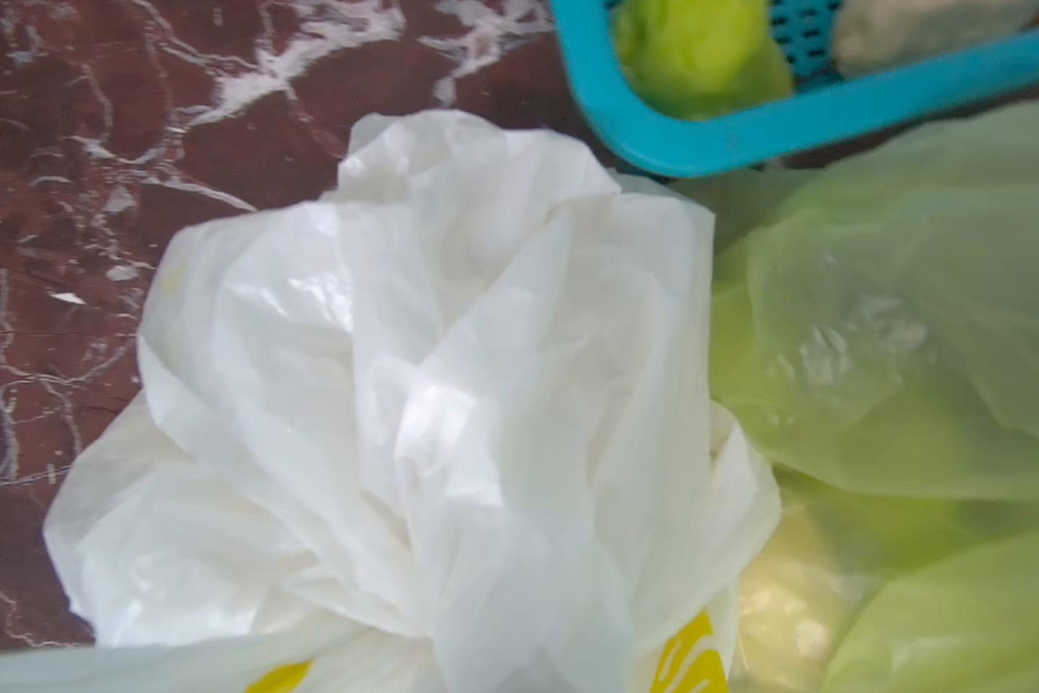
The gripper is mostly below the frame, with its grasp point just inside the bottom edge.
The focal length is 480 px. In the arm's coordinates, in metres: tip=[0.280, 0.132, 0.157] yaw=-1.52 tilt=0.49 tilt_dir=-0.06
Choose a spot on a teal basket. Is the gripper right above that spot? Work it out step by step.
Teal basket: pixel (837, 110)
Going straight down, the gripper lands at: (527, 520)
Offset right in the picture ≈ 0.086 m
Offset up in the picture ≈ 0.130 m
Picture right, in the arm's axes = (cos(yaw), sin(yaw)) = (cos(-1.52), sin(-1.52)) = (0.051, -0.999)
Picture up, in the arm's axes = (-sin(yaw), cos(yaw)) = (0.999, 0.051)
Move = offset right * picture right + offset up * picture up = 0.086 * (0.051, -0.999) + 0.130 * (0.999, 0.051) = (0.134, -0.079) m
Goal = tip + move = (0.280, 0.132) + (0.134, -0.079) = (0.414, 0.053) m
Length of the move = sqrt(0.134^2 + (-0.079)^2) = 0.156 m
Lined up (within 0.02 m)? 0.156 >= 0.02, so no
